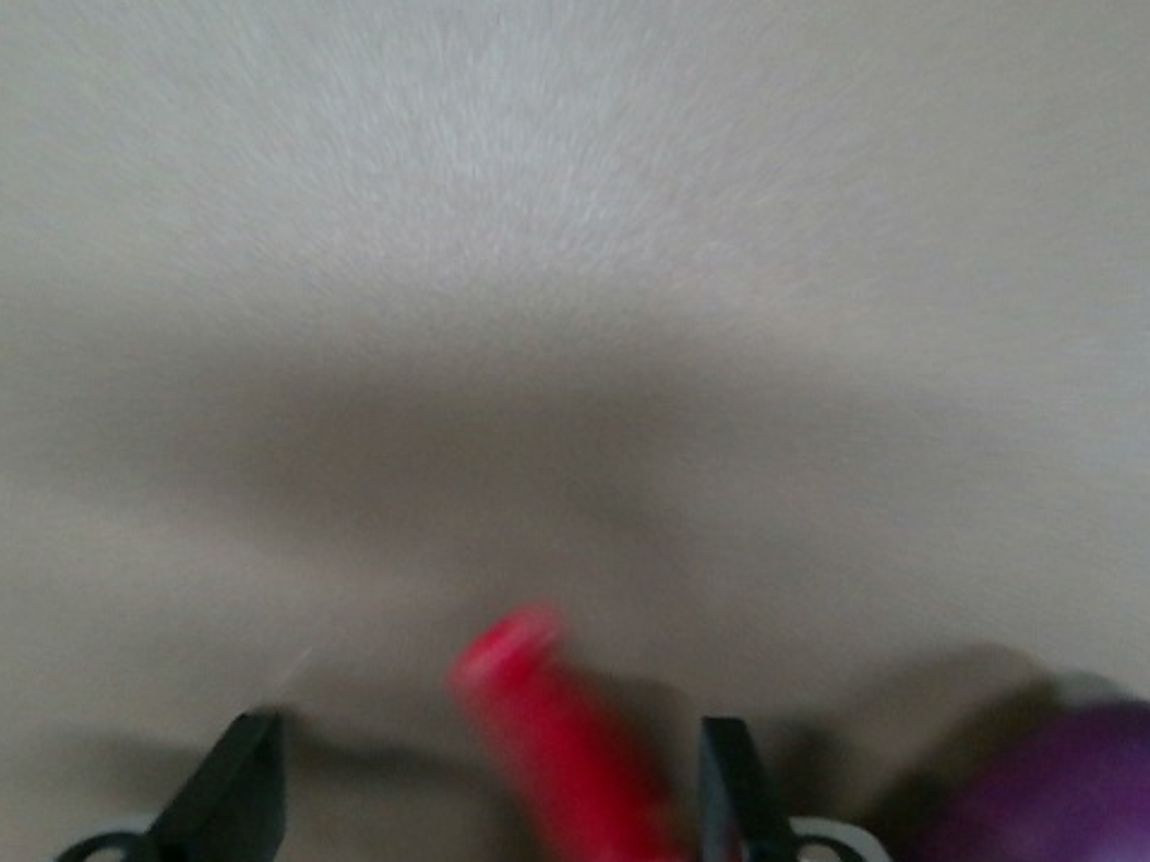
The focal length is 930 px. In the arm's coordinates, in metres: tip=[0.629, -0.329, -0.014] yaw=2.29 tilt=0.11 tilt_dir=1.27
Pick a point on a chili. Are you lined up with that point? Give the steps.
Chili: at (579, 791)
Spot straight below the gripper: (491, 755)
Offset right in the image ≈ 0.014 m
Offset up in the image ≈ 0.009 m (measured parallel to the ground, though from here the point appears below the landing spot)
Image right, in the arm's axes = (cos(yaw), sin(yaw)) = (cos(2.29), sin(2.29)) = (-0.659, 0.752)
Image up, in the arm's axes = (-sin(yaw), cos(yaw)) = (-0.752, -0.659)
Move = offset right × image right + offset up × image up = 0.014 × (-0.659, 0.752) + 0.009 × (-0.752, -0.659) = (-0.016, 0.005) m
Goal = tip + move = (0.629, -0.329) + (-0.016, 0.005) = (0.613, -0.324) m
Distance to move = √((-0.016)² + 0.005²) = 0.017 m
Lined up (within 0.02 m)? 0.017 < 0.02, so yes
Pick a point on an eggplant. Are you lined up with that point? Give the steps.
Eggplant: at (1083, 827)
Spot straight below the gripper: (491, 755)
Offset right in the image ≈ 0.086 m
Offset up in the image ≈ 0.004 m
Image right, in the arm's axes = (cos(yaw), sin(yaw)) = (cos(2.29), sin(2.29)) = (-0.659, 0.752)
Image up, in the arm's axes = (-sin(yaw), cos(yaw)) = (-0.752, -0.659)
Move = offset right × image right + offset up × image up = 0.086 × (-0.659, 0.752) + 0.004 × (-0.752, -0.659) = (-0.060, 0.062) m
Goal = tip + move = (0.629, -0.329) + (-0.060, 0.062) = (0.569, -0.267) m
Distance to move = √((-0.060)² + 0.062²) = 0.086 m
Lined up (within 0.02 m)? 0.086 ≥ 0.02, so no
